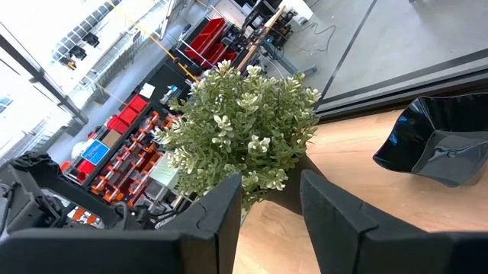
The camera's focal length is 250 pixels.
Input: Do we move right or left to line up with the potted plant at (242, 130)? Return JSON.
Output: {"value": "left"}
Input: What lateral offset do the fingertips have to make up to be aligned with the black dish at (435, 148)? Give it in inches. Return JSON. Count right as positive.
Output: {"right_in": 7.3}
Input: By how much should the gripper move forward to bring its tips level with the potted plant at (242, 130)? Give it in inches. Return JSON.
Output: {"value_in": 5.5}
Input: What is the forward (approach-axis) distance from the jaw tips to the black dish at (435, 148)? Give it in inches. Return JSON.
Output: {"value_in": 5.3}
